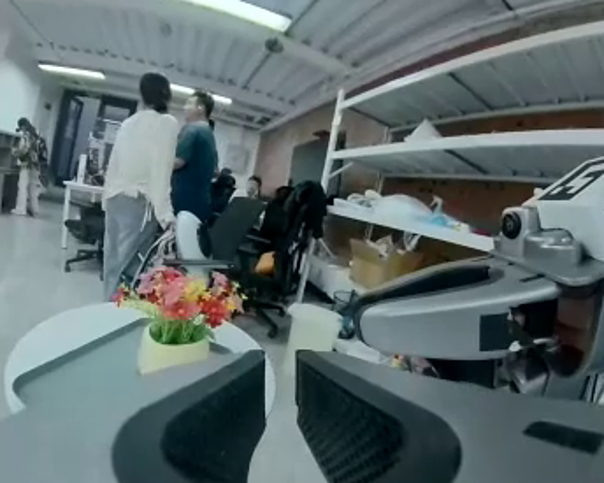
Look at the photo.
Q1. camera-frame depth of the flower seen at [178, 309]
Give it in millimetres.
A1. 353 mm

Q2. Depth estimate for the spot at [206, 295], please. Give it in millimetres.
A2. 383 mm

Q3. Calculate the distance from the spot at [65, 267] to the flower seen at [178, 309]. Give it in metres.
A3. 2.450 m

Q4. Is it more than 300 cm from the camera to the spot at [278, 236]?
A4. nope

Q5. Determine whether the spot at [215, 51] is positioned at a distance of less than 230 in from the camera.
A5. yep

